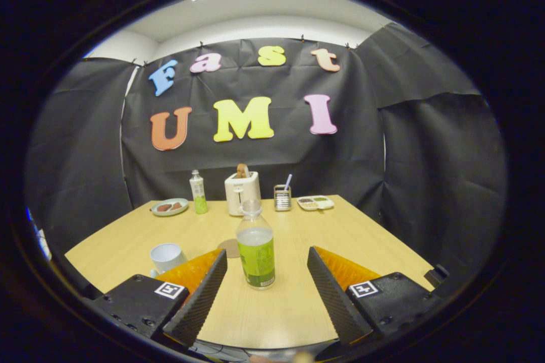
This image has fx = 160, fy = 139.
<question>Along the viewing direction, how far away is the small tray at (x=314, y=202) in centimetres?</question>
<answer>69.6 cm</answer>
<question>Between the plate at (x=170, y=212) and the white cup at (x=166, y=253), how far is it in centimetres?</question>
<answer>42.3 cm</answer>
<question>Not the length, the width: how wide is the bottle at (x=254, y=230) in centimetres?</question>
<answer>5.1 cm</answer>
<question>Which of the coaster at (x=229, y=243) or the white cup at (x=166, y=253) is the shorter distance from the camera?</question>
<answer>The white cup</answer>
